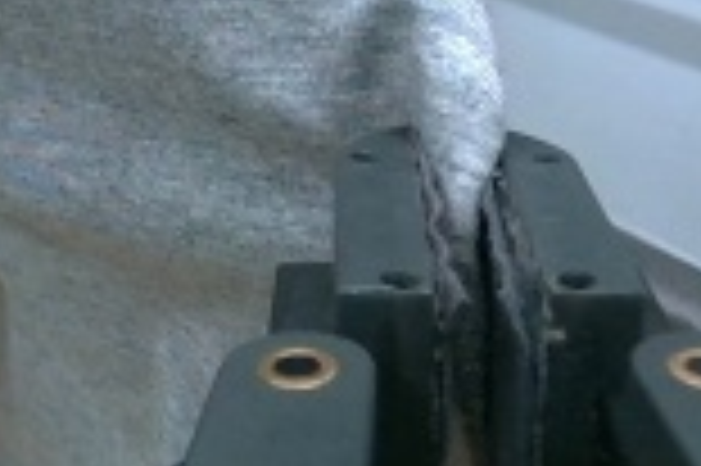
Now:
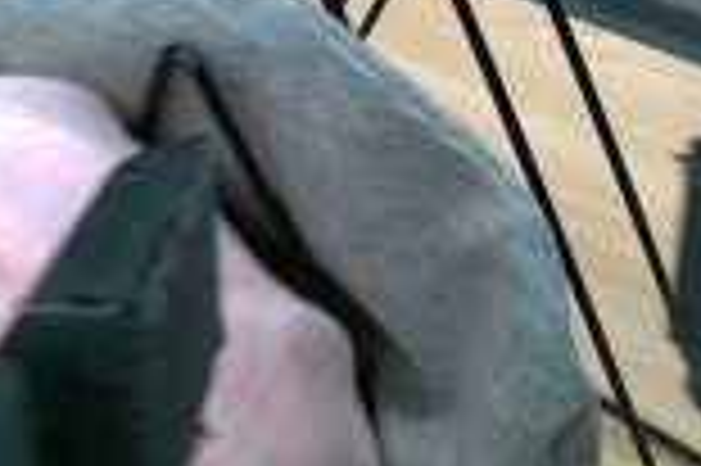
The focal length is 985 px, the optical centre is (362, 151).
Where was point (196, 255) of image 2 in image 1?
on the gripper
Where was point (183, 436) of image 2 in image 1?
on the gripper
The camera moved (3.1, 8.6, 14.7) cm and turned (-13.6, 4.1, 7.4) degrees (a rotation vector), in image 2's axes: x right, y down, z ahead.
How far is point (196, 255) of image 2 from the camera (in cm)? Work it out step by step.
Match in image 1: it moves with the camera, so can't triangulate
Depth ≈ 8.7 cm
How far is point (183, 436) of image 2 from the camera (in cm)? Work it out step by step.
Match in image 1: it moves with the camera, so can't triangulate
Depth ≈ 8.1 cm
